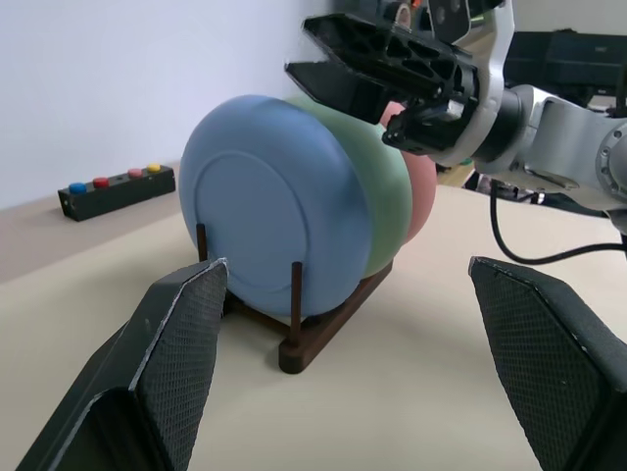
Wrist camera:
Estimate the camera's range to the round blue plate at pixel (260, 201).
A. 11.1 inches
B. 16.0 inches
A. 11.1 inches
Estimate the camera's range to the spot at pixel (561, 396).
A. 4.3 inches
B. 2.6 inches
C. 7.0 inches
B. 2.6 inches
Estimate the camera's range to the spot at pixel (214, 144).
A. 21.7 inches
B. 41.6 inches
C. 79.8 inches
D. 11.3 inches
D. 11.3 inches
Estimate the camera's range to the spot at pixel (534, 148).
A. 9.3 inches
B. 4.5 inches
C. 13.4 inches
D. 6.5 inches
A. 9.3 inches
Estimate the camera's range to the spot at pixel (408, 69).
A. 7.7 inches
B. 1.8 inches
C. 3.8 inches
A. 7.7 inches
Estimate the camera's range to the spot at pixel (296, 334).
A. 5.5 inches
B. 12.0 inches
B. 12.0 inches
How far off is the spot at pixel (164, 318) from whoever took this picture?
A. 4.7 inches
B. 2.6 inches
B. 2.6 inches
